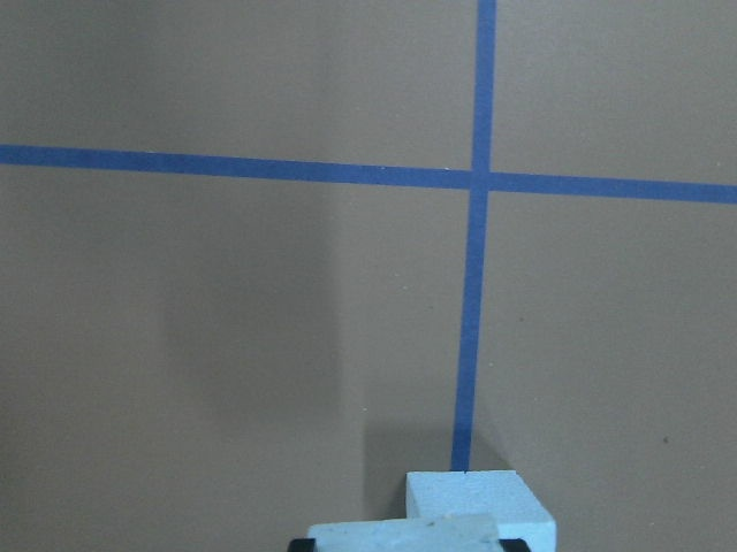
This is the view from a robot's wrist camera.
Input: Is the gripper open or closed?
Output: Closed around an object
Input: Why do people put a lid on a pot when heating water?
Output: A lid keeps heat in, so the water boils faster.
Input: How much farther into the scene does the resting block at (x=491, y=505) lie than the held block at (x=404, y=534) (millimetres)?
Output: The resting block at (x=491, y=505) is 74 millimeters farther back.
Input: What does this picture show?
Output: A grey-brown surface with crossing blue lines is seen from above, with two pale blue block-like objects near the bottom edge, one of them between dark gripper tips.
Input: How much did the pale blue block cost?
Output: I can't tell its price from a photo.
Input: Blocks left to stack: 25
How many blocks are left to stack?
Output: 25 blocks
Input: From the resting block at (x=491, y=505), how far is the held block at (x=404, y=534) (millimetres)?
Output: About 89 millimeters.
